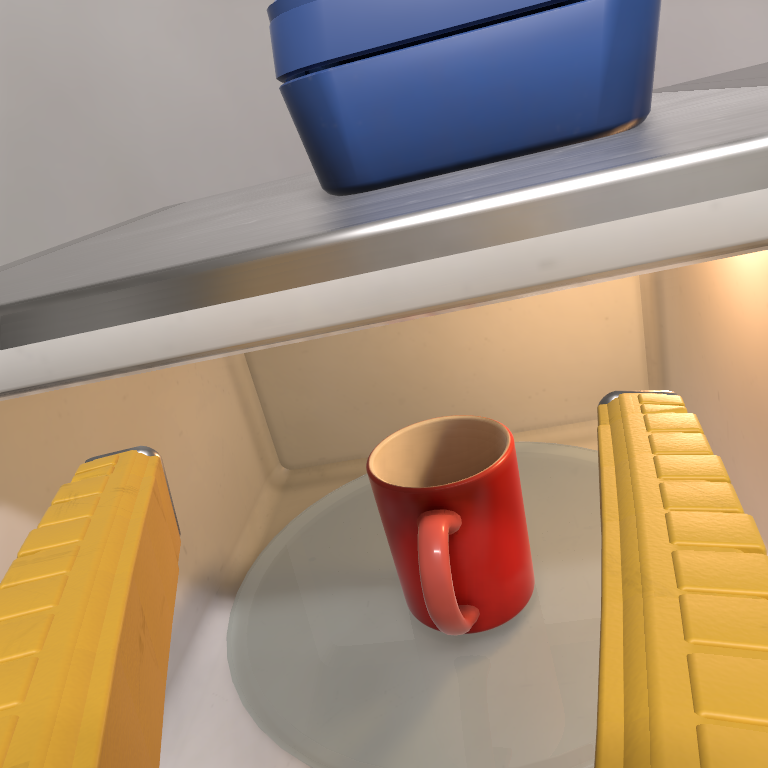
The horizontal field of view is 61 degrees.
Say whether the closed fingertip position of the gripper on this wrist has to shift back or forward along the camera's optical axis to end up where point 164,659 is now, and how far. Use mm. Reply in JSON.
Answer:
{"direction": "back", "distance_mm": 44}

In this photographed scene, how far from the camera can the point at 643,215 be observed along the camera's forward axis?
0.16 meters

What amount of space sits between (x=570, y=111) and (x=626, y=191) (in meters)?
0.08

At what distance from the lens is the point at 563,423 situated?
0.54 metres

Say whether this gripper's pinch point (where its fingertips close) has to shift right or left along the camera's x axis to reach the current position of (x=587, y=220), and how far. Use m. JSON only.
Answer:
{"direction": "right", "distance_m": 0.052}

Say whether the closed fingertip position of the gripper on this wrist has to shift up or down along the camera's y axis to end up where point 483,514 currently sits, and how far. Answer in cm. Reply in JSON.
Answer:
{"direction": "down", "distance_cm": 4.2}

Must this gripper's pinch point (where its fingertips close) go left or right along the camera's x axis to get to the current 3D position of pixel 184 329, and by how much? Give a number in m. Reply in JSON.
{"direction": "left", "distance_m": 0.055}

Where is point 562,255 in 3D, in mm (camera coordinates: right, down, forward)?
(46, -33, 168)

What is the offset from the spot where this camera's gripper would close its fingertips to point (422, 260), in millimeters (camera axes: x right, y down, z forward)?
(11, -55, 5)

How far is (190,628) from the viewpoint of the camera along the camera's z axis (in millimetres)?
399

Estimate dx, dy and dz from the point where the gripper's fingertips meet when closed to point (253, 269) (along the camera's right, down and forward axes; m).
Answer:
(-0.034, -0.053, 0.009)

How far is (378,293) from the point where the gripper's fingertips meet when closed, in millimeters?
47

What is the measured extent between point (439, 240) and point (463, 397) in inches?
14.86

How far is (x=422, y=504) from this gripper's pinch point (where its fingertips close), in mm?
158

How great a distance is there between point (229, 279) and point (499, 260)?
72 millimetres

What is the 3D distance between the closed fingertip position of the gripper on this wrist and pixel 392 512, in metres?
0.17

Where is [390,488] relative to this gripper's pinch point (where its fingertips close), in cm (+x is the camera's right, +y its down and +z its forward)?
(0.4, 2.9, 15.9)

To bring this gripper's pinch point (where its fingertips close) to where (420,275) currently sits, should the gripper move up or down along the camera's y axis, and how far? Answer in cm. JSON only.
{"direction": "up", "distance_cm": 5.1}

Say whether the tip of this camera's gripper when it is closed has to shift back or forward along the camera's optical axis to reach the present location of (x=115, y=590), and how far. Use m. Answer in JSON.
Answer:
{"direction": "back", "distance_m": 0.061}

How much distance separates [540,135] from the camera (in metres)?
0.23
